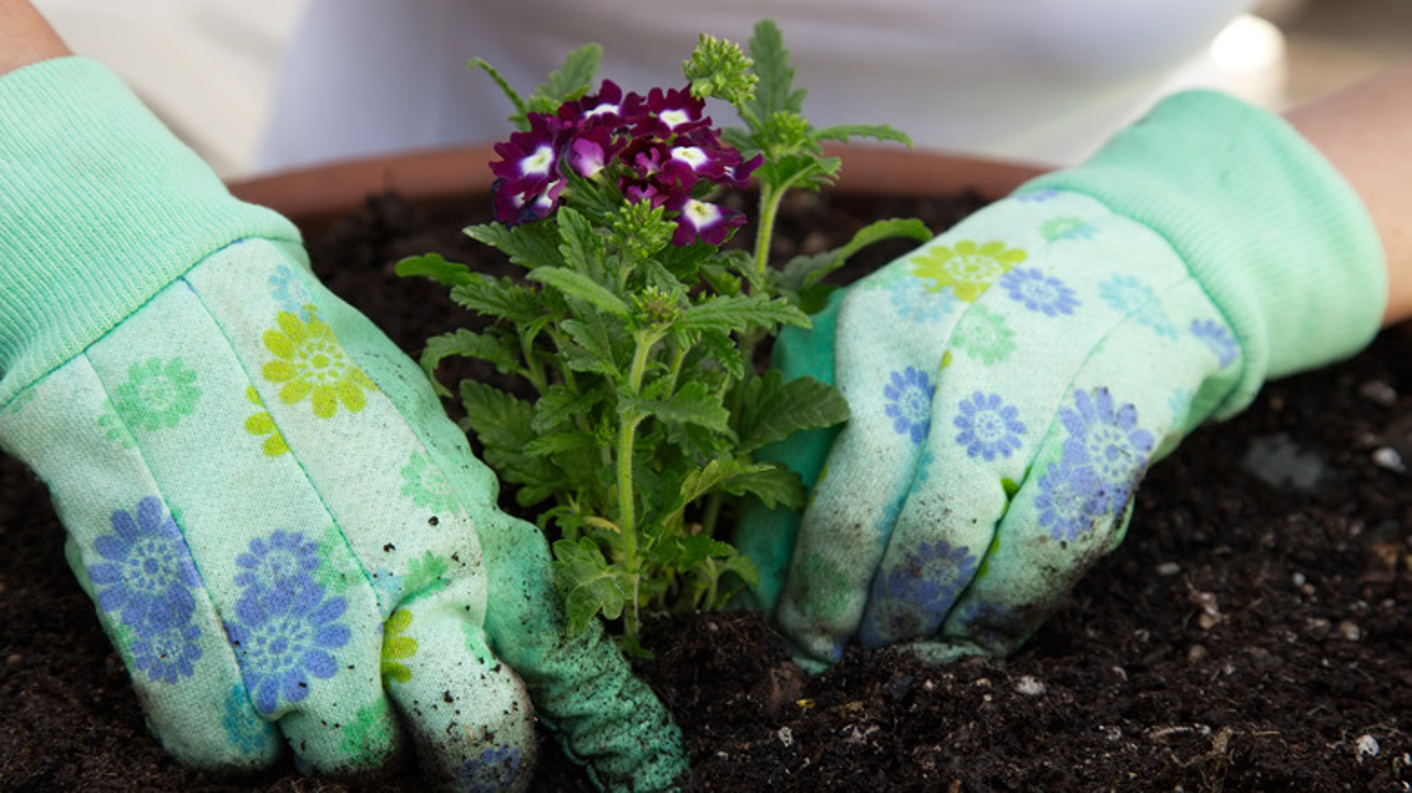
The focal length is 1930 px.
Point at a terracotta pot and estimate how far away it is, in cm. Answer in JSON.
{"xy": [469, 174], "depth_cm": 68.8}
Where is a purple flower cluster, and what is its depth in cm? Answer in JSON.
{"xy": [625, 156], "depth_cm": 47.5}
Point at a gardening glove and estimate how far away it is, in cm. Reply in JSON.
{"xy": [1054, 375], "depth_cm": 53.4}
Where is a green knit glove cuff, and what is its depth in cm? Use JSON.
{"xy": [1248, 229], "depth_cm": 58.1}
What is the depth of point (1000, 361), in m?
0.534
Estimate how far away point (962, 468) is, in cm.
52.1
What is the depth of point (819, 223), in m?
0.698
